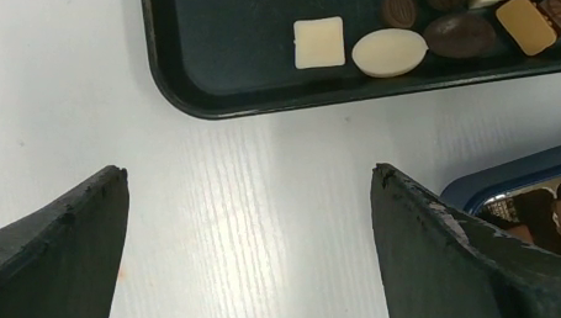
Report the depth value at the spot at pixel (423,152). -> ~31.2 cm.
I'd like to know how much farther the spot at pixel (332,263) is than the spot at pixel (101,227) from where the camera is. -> ~19.8 cm.
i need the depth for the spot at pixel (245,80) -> ~31.7 cm.
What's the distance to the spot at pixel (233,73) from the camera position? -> ~31.8 cm.
